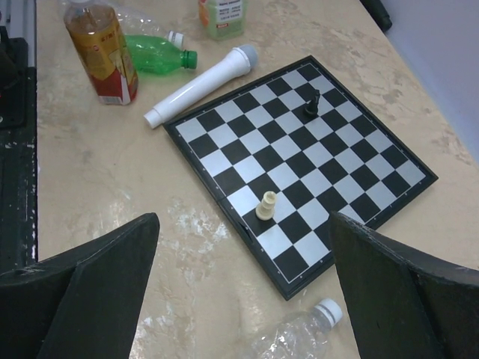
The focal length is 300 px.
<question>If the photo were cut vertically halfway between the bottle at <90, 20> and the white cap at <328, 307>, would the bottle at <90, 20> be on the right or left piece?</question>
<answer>left</answer>
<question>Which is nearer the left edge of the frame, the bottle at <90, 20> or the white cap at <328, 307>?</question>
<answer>the bottle</answer>
